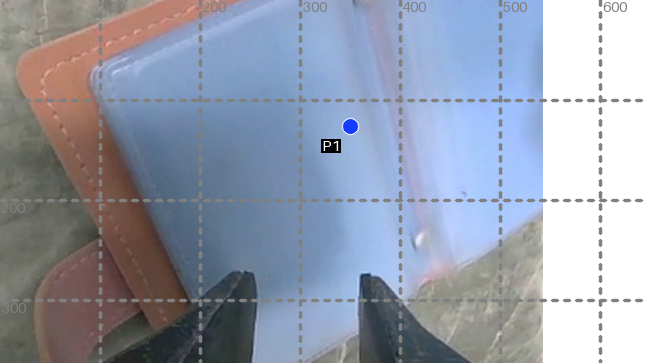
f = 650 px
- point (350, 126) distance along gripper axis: 35 millimetres
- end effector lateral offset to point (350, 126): 3 millimetres to the right
